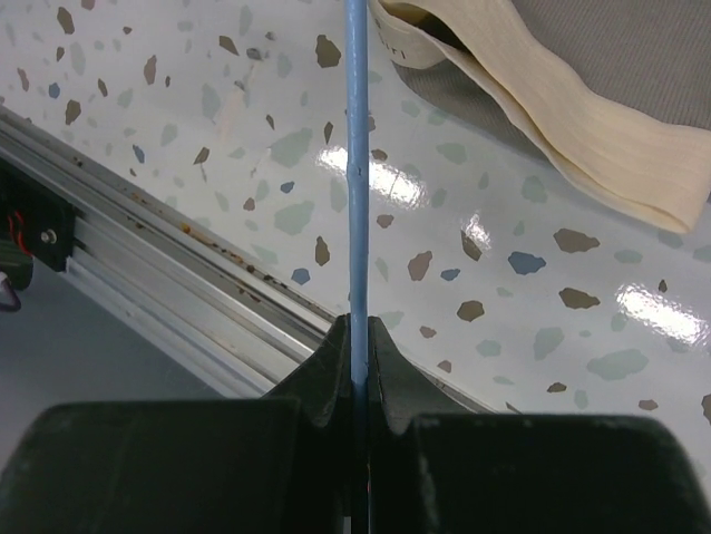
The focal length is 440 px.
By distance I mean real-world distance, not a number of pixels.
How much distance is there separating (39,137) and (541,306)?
43.7cm

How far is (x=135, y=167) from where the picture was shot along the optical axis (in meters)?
0.349

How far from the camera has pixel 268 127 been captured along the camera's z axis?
0.285 meters

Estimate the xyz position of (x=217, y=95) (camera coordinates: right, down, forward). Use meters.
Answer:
(-0.092, -0.115, 0.296)

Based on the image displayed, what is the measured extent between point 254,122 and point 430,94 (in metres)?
0.120

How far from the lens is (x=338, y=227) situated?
279mm

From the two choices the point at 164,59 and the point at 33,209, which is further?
the point at 33,209

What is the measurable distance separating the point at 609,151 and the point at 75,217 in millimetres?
422

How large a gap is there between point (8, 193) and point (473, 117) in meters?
0.428

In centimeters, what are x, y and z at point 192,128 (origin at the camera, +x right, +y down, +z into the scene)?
(-11.6, -9.8, 31.3)

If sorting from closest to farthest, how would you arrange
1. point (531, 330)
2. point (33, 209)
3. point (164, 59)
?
point (531, 330)
point (164, 59)
point (33, 209)

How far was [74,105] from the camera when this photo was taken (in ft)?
1.191

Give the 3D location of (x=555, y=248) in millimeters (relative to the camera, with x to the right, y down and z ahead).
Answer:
(104, -10, 225)

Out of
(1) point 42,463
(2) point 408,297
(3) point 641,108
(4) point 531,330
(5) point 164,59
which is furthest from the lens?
(5) point 164,59

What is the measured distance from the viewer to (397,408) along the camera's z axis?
2.86 inches

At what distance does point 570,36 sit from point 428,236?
11.8 cm

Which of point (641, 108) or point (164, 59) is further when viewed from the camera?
point (164, 59)

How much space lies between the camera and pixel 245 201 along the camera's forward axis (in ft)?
1.009

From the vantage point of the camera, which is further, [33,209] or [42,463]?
[33,209]

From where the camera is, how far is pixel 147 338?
391 millimetres

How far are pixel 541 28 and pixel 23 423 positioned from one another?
0.609 m

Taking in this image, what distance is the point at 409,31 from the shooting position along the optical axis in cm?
18.4

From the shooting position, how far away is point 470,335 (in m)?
0.257
